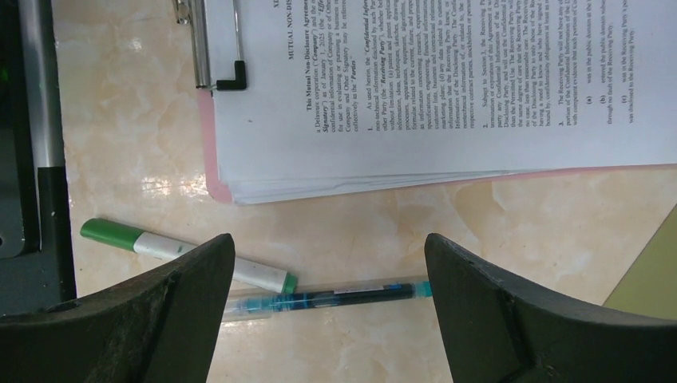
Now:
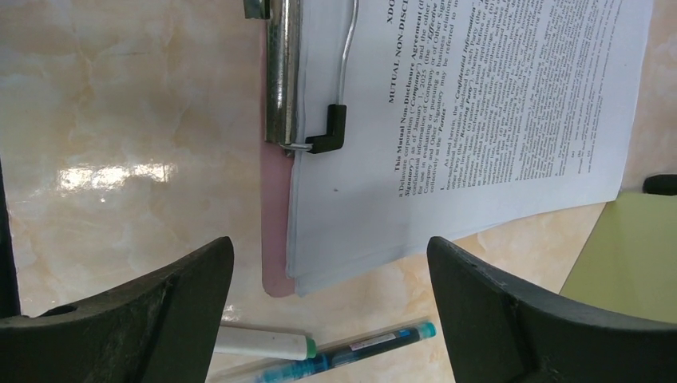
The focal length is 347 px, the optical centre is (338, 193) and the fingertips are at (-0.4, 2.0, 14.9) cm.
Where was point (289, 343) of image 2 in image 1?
[268, 273]
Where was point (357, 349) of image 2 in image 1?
[339, 293]
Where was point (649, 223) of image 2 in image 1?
out of view
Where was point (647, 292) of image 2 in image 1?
out of view
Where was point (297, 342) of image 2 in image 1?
[276, 274]
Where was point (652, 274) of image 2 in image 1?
out of view
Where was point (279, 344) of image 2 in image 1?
[257, 272]
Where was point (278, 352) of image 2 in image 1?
[256, 279]
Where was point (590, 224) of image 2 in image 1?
[673, 194]
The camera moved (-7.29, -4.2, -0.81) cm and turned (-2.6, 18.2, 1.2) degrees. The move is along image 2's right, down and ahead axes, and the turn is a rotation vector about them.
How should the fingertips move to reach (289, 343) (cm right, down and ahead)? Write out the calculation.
Same point in image 1: (268, 273)
Lens distortion: small
Corrected for the turn = (268, 273) rotated by (2.6, -18.2, -1.2) degrees = (144, 268)
Disparity in x = 144 - 289 = -145 px
Pixels from centre = 144 - 338 = -194 px
Depth = (focal length * move right - pixels from centre * move ahead) / disparity = (347 * (-7.29) - (-194) * (-0.81)) / (-145) = (-2529.63 - 157.14) / (-145) = -2686.77 / (-145) = 18.5 cm
Right of the camera = (x - centre x) * depth / focal length = (289 - 338) * 18.5 / 347 = -2.6 cm
Down from the camera = (y - centre y) * depth / focal length = (343 - 193) * 18.5 / 347 = 8.0 cm
From the fingertips = (right, down, depth) - fingertips = (-2.6, 8.0, 18.5) - (-0.4, 2.0, 14.9) = (-2.2, 6.0, 3.6) cm
Is that point where the fingertips would close? no
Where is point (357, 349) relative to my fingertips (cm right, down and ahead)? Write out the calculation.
Same point in image 1: (339, 293)
Lens distortion: small
Corrected for the turn = (339, 293) rotated by (2.6, -18.2, -1.2) degrees = (228, 282)
Disparity in x = 228 - 357 = -129 px
Pixels from centre = 228 - 338 = -110 px
Depth = (focal length * move right - pixels from centre * move ahead) / disparity = (347 * (-7.29) - (-110) * (-0.81)) / (-129) = (-2529.63 - 89.1) / (-129) = -2618.73 / (-129) = 20.3 cm
Right of the camera = (x - centre x) * depth / focal length = (357 - 338) * 20.3 / 347 = 1.1 cm
Down from the camera = (y - centre y) * depth / focal length = (349 - 193) * 20.3 / 347 = 9.1 cm
From the fingertips = (right, down, depth) - fingertips = (1.1, 9.1, 20.3) - (-0.4, 2.0, 14.9) = (1.5, 7.1, 5.4) cm
Is that point where the fingertips would close? no
